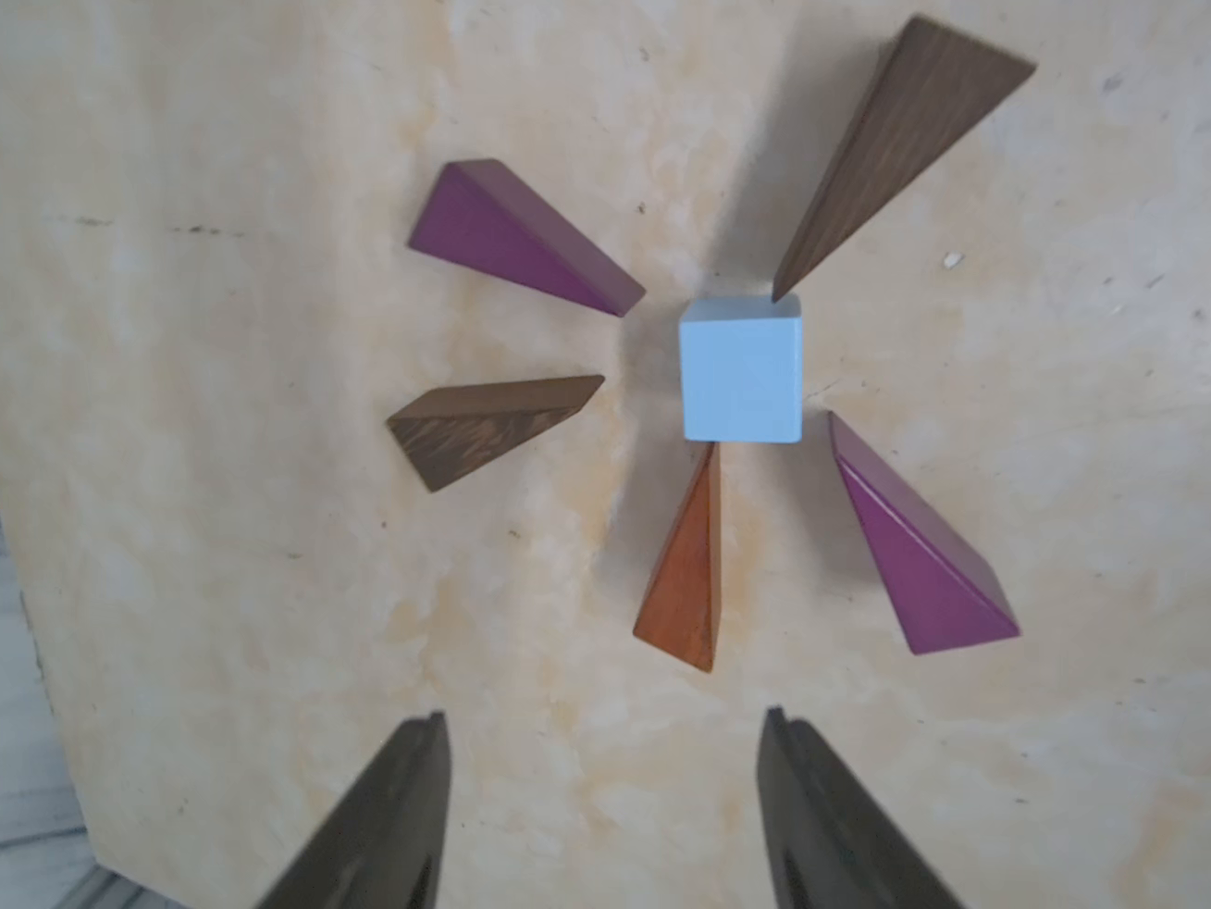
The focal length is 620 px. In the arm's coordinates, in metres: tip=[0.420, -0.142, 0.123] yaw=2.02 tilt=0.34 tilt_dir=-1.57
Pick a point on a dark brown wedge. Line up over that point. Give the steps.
Dark brown wedge: at (897, 145)
Going straight down, the gripper lands at: (684, 473)
Gap right in the picture ≈ 0.043 m
Gap up in the picture ≈ 0.082 m
Picture right, in the arm's axes = (cos(yaw), sin(yaw)) = (cos(2.02), sin(2.02)) = (-0.434, 0.901)
Picture up, in the arm's axes = (-sin(yaw), cos(yaw)) = (-0.901, -0.434)
Move = gap right × picture right + gap up × picture up = 0.043 × (-0.434, 0.901) + 0.082 × (-0.901, -0.434) = (-0.093, 0.003) m
Goal = tip + move = (0.420, -0.142) + (-0.093, 0.003) = (0.327, -0.139) m
Length of the move = √((-0.093)² + 0.003²) = 0.093 m
Already lined up (within 0.02 m)? 0.093 ≥ 0.02, so no
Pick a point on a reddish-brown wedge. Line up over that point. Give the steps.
Reddish-brown wedge: at (687, 568)
Going straight down, the gripper lands at: (684, 473)
Gap right in the picture ≈ 0.004 m
Gap up in the picture ≈ -0.024 m
Picture right, in the arm's axes = (cos(yaw), sin(yaw)) = (cos(2.02), sin(2.02)) = (-0.434, 0.901)
Picture up, in the arm's axes = (-sin(yaw), cos(yaw)) = (-0.901, -0.434)
Move = gap right × picture right + gap up × picture up = 0.004 × (-0.434, 0.901) + (-0.024) × (-0.901, -0.434) = (0.020, 0.014) m
Goal = tip + move = (0.420, -0.142) + (0.020, 0.014) = (0.440, -0.128) m
Length of the move = √(0.020² + 0.014²) = 0.024 m
Already lined up (within 0.02 m)? 0.024 ≥ 0.02, so no
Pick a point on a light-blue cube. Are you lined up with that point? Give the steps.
Light-blue cube: at (742, 369)
Going straight down, the gripper lands at: (684, 473)
Gap right in the picture ≈ 0.015 m
Gap up in the picture ≈ 0.034 m
Picture right, in the arm's axes = (cos(yaw), sin(yaw)) = (cos(2.02), sin(2.02)) = (-0.434, 0.901)
Picture up, in the arm's axes = (-sin(yaw), cos(yaw)) = (-0.901, -0.434)
Move = gap right × picture right + gap up × picture up = 0.015 × (-0.434, 0.901) + 0.034 × (-0.901, -0.434) = (-0.037, -0.001) m
Goal = tip + move = (0.420, -0.142) + (-0.037, -0.001) = (0.383, -0.143) m
Length of the move = √((-0.037)² + (-0.001)²) = 0.037 m
Lined up (within 0.02 m)? 0.037 ≥ 0.02, so no
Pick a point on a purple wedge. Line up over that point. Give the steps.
Purple wedge: at (928, 550)
Going straight down, the gripper lands at: (684, 473)
Gap right in the picture ≈ 0.062 m
Gap up in the picture ≈ -0.007 m
Picture right, in the arm's axes = (cos(yaw), sin(yaw)) = (cos(2.02), sin(2.02)) = (-0.434, 0.901)
Picture up, in the arm's axes = (-sin(yaw), cos(yaw)) = (-0.901, -0.434)
Move = gap right × picture right + gap up × picture up = 0.062 × (-0.434, 0.901) + (-0.007) × (-0.901, -0.434) = (-0.021, 0.059) m
Goal = tip + move = (0.420, -0.142) + (-0.021, 0.059) = (0.399, -0.083) m
Length of the move = √((-0.021)² + 0.059²) = 0.063 m
Already lined up (within 0.02 m)? 0.063 ≥ 0.02, so no
